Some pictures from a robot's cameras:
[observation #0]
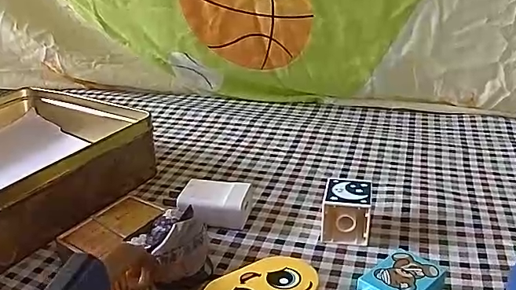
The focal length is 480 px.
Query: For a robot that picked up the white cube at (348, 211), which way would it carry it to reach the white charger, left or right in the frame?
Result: left
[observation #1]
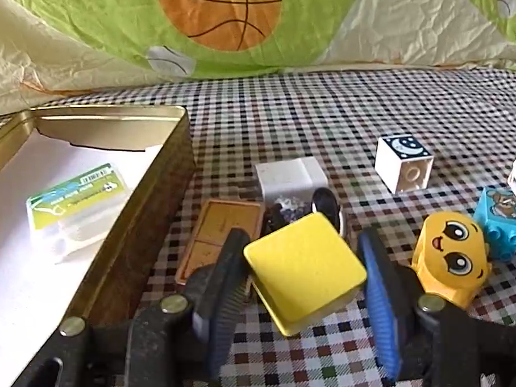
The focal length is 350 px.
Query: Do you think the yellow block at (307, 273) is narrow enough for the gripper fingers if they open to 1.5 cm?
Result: no
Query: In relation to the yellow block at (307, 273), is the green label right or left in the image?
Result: left
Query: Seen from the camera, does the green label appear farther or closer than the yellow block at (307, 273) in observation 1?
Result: farther
